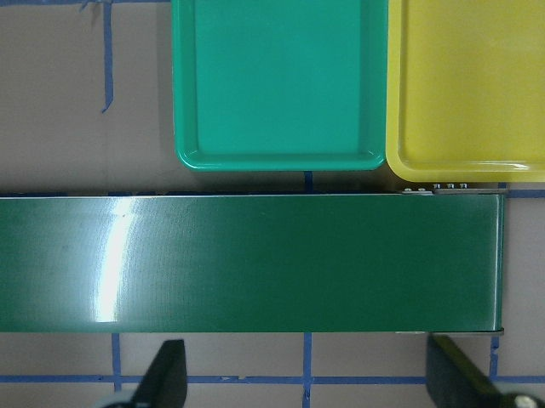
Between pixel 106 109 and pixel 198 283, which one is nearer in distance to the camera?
pixel 198 283

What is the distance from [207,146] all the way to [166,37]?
0.140 meters

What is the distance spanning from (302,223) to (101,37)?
1.089 ft

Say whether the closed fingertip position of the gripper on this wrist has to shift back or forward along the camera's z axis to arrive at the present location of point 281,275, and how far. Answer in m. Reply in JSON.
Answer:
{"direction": "forward", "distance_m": 0.268}

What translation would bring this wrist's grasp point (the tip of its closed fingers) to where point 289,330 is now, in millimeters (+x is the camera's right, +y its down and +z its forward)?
(4, 80, 270)

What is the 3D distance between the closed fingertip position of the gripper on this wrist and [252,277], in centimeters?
27.2

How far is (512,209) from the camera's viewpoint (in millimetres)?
488

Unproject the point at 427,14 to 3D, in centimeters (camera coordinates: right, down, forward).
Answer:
(18.1, -22.6, 46.9)

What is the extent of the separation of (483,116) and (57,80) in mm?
522

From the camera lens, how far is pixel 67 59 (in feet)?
1.583

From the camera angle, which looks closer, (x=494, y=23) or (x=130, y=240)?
(x=130, y=240)

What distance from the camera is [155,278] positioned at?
43.2cm

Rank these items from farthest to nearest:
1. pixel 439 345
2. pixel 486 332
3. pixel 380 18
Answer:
pixel 380 18 > pixel 486 332 > pixel 439 345

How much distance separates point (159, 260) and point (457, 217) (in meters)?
0.322

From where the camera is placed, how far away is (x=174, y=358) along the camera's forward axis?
0.429 feet

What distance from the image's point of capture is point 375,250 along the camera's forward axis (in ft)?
1.391

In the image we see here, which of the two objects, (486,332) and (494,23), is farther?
(494,23)

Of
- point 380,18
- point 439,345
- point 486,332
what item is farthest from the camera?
point 380,18

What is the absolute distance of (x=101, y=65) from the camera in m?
0.482

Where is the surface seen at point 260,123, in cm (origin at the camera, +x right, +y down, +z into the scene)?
(-1.7, -9.8, 48.2)

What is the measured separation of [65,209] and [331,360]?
36.5 cm

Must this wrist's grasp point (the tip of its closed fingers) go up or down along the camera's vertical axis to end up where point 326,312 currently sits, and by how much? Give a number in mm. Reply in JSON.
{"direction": "down", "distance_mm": 60}

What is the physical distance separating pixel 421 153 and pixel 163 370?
435 mm

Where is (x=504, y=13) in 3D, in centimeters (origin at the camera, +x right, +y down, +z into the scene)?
(27.4, -22.8, 46.8)

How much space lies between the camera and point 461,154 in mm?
483

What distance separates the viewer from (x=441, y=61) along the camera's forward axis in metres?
0.474

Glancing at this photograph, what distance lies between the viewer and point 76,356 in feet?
1.679
